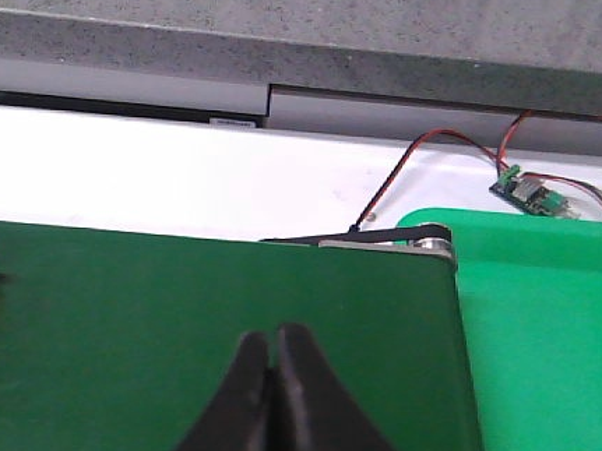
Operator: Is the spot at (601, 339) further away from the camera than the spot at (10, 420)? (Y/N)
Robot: Y.
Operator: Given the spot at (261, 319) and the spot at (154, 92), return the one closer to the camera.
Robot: The spot at (261, 319).
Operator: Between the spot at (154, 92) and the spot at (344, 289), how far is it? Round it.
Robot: About 0.27 m.
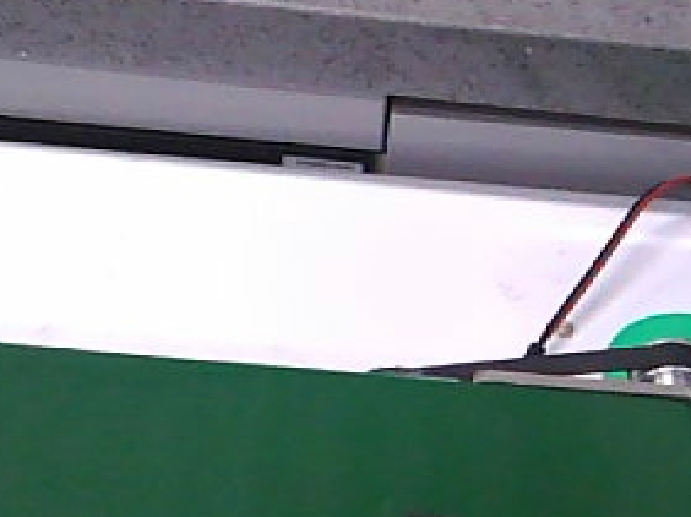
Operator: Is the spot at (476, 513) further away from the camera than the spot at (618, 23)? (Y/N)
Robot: N.
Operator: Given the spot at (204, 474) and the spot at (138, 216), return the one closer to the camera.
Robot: The spot at (204, 474).
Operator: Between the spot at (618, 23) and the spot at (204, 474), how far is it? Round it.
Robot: About 0.27 m.
